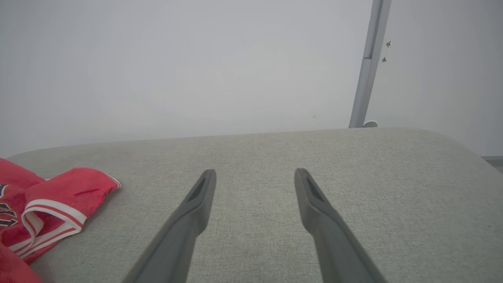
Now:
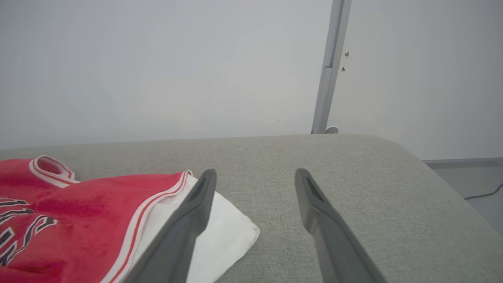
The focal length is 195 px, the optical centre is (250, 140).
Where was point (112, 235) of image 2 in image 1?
hidden
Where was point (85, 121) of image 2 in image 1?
[131, 120]
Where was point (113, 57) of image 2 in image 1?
[157, 59]
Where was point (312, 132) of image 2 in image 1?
[350, 126]
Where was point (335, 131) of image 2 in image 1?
[374, 125]
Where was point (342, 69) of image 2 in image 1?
[383, 60]
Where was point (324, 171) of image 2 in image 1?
[372, 165]
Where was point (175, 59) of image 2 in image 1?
[213, 58]
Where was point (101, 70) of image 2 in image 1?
[146, 71]
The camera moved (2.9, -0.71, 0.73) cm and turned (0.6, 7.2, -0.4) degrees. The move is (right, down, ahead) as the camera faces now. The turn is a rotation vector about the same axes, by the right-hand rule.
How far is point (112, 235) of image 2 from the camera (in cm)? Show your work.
In image 1: hidden, so can't triangulate
Estimated depth ≈ 19.2 cm
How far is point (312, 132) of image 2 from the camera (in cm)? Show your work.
In image 1: (350, 126)
Lens distortion: small
With the camera's turn undone = (350, 126) rotated by (-0.6, -7.2, 0.4) degrees = (321, 129)
Parallax in x = 321 − 312 = 9 px, too small to triangulate
Estimated depth ≈ 63.2 cm
